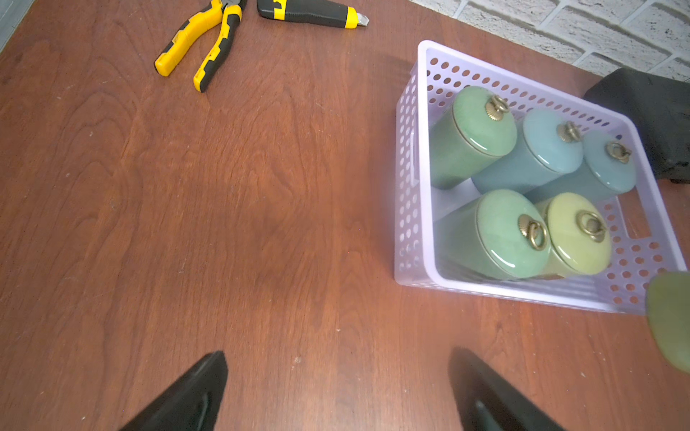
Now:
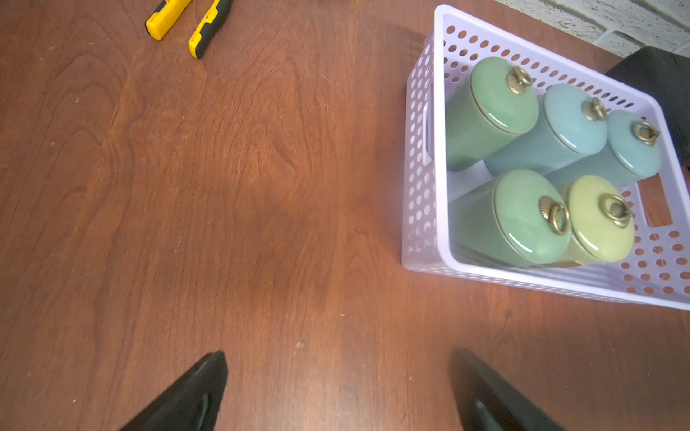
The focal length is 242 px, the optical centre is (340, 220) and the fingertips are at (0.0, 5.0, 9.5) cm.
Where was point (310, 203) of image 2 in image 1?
[306, 224]
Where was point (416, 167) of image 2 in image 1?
[405, 188]
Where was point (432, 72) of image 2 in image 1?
[417, 101]
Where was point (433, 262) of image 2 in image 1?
[422, 278]
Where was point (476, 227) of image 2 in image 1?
[462, 243]
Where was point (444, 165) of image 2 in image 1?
[428, 187]
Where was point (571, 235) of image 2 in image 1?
[551, 249]
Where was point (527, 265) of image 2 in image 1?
[513, 278]
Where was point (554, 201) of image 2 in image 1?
[532, 219]
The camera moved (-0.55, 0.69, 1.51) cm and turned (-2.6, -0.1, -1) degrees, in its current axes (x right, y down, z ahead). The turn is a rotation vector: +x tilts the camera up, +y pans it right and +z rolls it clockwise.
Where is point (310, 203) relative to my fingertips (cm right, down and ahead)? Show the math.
In image 1: (306, 224)
Lens distortion: small
Without the rotation = (306, 224) rotated by (2.6, 0.1, 1) degrees = (306, 212)
Disparity in y = 212 − 203 = 9 px, too small to triangulate
Estimated depth ≈ 24.5 cm
Right of the camera = (x − centre x) × depth / focal length = (310 − 340) × 24.5 / 242 = -3.0 cm
Down from the camera = (y − centre y) × depth / focal length = (203 − 220) × 24.5 / 242 = -1.7 cm
Offset = (right, down, depth) − fingertips = (-3.0, -1.7, 24.5) − (0.0, 5.0, 9.5) = (-3.0, -6.7, 15.0) cm
Between the fingers? no
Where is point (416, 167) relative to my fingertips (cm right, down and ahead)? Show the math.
In image 1: (405, 188)
Lens distortion: small, but non-square pixels can throw off triangulation
Estimated depth ≈ 24.7 cm
Right of the camera ≈ 7.8 cm
Down from the camera ≈ -5.1 cm
Offset = (right, down, depth) − fingertips = (7.8, -5.1, 24.7) − (0.0, 5.0, 9.5) = (7.8, -10.1, 15.2) cm
Between the fingers? no
